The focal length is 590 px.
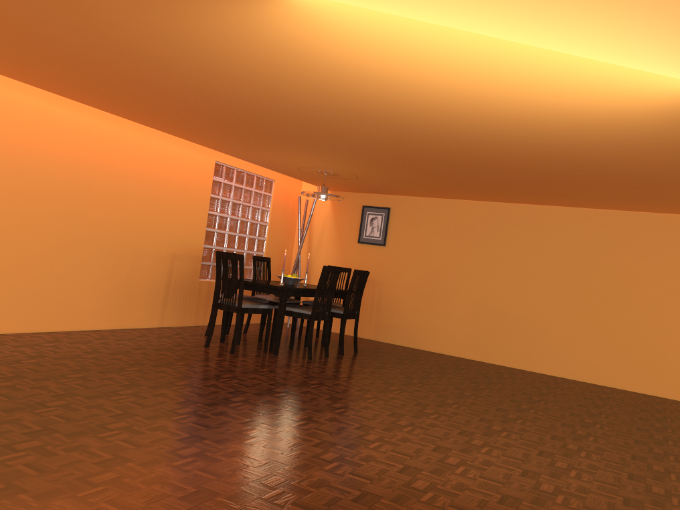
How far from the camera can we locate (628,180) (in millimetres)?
4321

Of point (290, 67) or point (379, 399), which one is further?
point (379, 399)

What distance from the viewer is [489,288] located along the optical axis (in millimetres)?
6343

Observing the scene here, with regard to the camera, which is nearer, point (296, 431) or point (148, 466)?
point (148, 466)

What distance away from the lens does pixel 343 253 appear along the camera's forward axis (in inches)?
284

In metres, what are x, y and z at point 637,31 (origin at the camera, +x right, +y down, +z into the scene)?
(0.97, -0.73, 1.94)

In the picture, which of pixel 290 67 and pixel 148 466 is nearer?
pixel 148 466

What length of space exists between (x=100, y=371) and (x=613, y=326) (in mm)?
4638

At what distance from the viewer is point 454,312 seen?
6.51m

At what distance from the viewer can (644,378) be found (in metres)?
5.59

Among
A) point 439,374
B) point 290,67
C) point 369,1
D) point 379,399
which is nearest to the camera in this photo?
point 369,1

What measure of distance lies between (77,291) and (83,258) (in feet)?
0.90

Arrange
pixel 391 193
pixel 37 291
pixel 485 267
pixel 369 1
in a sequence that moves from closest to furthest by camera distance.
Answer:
1. pixel 369 1
2. pixel 37 291
3. pixel 485 267
4. pixel 391 193

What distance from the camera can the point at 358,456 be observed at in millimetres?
2612

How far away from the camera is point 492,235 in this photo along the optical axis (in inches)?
251

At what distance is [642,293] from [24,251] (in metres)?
5.38

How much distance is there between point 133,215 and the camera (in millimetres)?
5254

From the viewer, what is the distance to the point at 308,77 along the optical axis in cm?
291

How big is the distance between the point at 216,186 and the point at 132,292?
1.47 metres

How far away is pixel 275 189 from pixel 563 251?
3307mm

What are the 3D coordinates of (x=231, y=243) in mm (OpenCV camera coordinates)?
(-1186, -121, 6513)

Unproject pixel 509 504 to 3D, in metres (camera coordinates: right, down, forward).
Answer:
(0.65, 0.96, 2.28)

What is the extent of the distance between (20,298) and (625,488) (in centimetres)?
412
